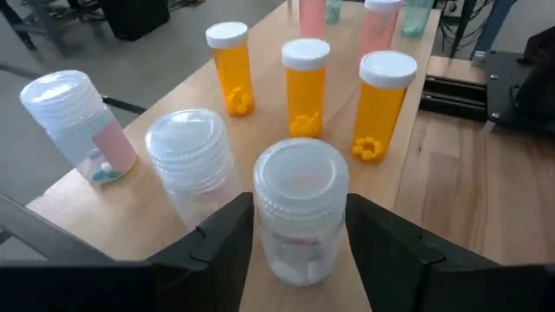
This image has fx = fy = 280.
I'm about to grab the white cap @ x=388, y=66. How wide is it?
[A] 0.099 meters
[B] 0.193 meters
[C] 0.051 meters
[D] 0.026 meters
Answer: [D]
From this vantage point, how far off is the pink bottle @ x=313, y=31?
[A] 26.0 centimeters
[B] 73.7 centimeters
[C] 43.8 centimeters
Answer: [A]
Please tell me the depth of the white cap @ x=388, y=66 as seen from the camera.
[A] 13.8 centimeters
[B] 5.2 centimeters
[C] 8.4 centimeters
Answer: [A]
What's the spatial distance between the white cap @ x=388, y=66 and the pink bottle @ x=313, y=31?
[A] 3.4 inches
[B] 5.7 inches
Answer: [B]
